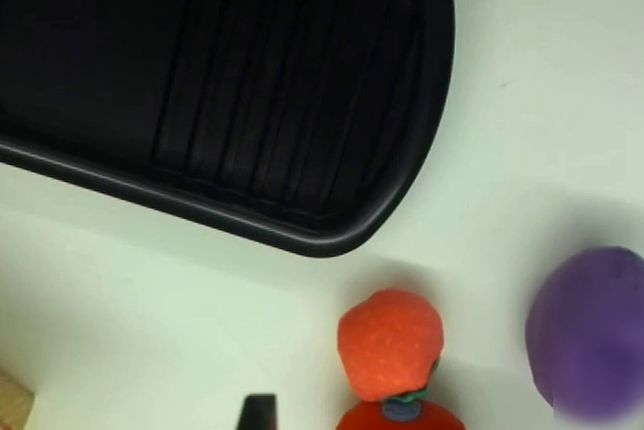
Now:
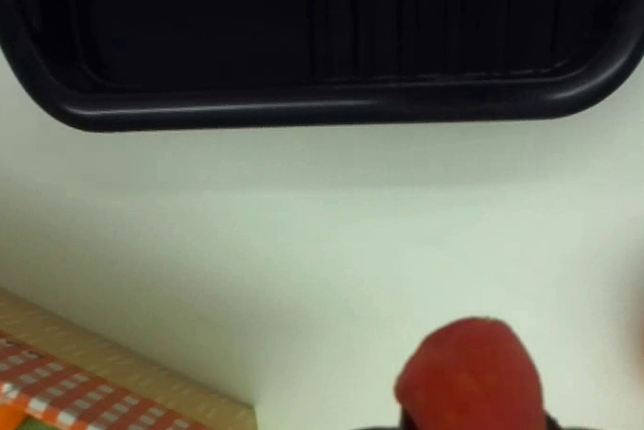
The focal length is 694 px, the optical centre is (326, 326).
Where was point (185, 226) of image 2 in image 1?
[18, 239]
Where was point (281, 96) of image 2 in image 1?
[116, 175]
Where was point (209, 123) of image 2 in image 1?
[55, 174]
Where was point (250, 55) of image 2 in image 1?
[106, 130]
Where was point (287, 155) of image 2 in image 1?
[115, 212]
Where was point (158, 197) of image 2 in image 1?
[2, 209]
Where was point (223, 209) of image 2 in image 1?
[53, 236]
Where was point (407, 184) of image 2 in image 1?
[201, 263]
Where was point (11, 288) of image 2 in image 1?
out of view
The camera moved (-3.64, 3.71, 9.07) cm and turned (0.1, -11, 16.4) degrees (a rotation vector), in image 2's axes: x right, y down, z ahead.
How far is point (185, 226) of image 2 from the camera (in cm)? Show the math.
Same point in image 1: (18, 239)
Lens distortion: small
With the camera's turn undone = (18, 239) rotated by (-0.1, 11, -16.4) degrees = (154, 312)
Shift in y = 312 − 226 = 86 px
Pixels from centre = 312 − 326 = -14 px
Depth = (focal length × move down − pixels from centre × move ahead) / shift = (694 × 3.71 − (-14) × 9.07) / 86 = (2574.74 − (-126.98)) / 86 = 2701.72 / 86 = 31.4 cm
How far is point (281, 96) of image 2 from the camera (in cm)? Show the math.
Same point in image 1: (116, 175)
Lens distortion: small
With the camera's turn undone = (116, 175) rotated by (-0.1, 11, -16.4) degrees = (221, 227)
Shift in y = 227 − 96 = 131 px
Pixels from centre = 227 − 326 = -99 px
Depth = (focal length × move down − pixels from centre × move ahead) / shift = (694 × 3.71 − (-99) × 9.07) / 131 = (2574.74 − (-897.93)) / 131 = 3472.67 / 131 = 26.5 cm
